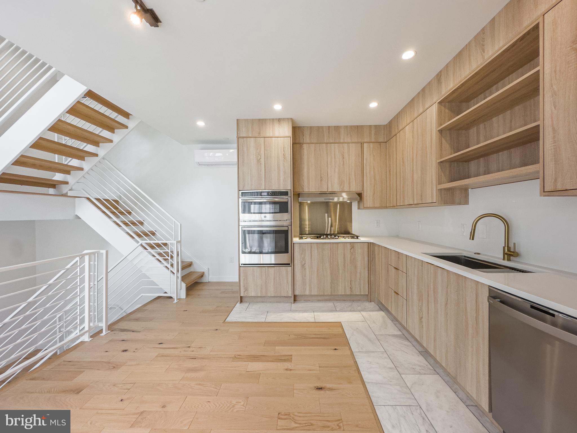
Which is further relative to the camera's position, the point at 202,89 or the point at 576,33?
the point at 202,89

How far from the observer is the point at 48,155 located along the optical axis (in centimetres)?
435

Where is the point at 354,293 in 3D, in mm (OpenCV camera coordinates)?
(888, 1033, 3580)

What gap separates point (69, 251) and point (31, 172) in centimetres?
149

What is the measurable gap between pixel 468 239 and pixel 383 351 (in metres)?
1.30

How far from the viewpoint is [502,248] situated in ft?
6.71

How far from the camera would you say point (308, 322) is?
3.00 metres

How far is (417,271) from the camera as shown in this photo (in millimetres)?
2326

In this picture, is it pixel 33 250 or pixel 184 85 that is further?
pixel 33 250

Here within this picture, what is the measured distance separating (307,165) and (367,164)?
86cm

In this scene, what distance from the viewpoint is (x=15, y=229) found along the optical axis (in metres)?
4.31

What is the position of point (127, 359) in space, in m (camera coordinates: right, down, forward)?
(-1.36, 1.21, 2.25)

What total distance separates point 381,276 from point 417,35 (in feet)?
8.13

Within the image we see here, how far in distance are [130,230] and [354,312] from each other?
12.0 feet

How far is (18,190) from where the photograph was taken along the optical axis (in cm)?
382

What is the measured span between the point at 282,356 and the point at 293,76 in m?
2.50

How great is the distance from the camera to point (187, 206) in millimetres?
4805

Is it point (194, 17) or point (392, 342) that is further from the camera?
point (392, 342)

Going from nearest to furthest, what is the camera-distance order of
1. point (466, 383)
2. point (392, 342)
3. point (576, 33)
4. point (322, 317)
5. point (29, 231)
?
1. point (576, 33)
2. point (466, 383)
3. point (392, 342)
4. point (322, 317)
5. point (29, 231)

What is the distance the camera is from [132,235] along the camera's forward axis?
13.3ft

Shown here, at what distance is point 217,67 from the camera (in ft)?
7.49

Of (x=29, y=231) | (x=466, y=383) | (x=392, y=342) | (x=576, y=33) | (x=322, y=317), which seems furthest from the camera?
(x=29, y=231)

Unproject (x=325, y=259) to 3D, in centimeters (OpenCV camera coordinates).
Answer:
(50, 58, 357)
